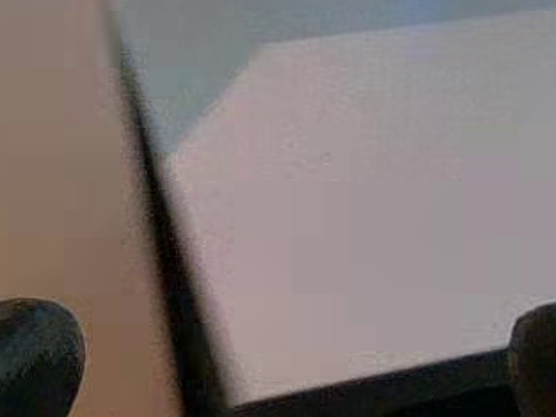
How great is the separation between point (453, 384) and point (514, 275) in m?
0.052

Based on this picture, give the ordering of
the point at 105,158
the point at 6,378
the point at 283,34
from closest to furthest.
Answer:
the point at 6,378 < the point at 105,158 < the point at 283,34

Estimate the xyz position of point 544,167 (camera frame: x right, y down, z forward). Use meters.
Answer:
(0.117, -0.017, 0.327)

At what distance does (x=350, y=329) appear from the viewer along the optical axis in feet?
0.786

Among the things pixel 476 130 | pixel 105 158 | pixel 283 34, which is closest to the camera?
pixel 105 158

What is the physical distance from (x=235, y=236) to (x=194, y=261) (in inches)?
0.86

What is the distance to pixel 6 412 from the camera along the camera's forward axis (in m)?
0.075

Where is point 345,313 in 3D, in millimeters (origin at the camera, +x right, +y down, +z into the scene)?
(23, 36, 247)

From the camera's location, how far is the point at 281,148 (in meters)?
0.346

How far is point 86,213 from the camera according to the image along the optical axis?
30.2 centimetres

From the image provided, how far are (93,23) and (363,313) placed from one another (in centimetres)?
13.9

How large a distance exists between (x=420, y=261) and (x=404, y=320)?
0.114 feet

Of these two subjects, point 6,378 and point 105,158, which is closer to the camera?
point 6,378

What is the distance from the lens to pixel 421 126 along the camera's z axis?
36.2cm

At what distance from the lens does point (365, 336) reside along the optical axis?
0.777 feet

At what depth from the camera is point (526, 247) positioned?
10.95 inches

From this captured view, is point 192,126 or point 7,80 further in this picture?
point 192,126

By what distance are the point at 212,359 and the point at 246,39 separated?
0.279 metres

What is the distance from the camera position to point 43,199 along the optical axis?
292 mm

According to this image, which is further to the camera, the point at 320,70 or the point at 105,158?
the point at 320,70

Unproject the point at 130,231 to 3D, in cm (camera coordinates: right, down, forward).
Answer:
(-6.4, 1.0, 31.3)

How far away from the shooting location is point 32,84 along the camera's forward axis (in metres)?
0.265
